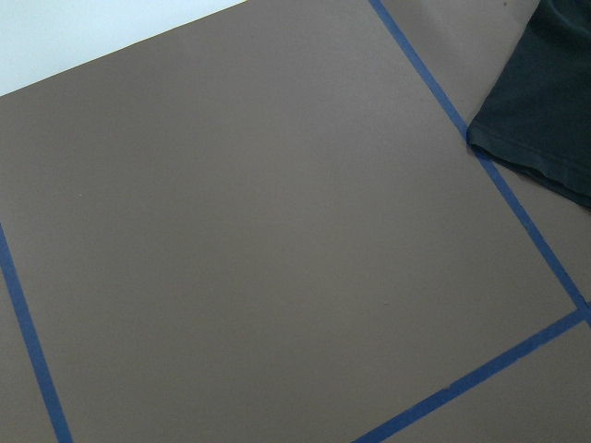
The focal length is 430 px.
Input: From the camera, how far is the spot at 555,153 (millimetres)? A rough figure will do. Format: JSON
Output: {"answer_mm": 389}
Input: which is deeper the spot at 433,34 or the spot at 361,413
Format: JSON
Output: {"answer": "spot at 433,34"}
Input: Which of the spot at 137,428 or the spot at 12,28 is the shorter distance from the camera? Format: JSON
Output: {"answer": "spot at 137,428"}
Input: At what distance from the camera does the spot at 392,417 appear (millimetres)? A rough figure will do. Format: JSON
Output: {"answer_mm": 326}
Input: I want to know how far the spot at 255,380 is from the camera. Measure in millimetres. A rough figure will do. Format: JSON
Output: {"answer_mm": 331}
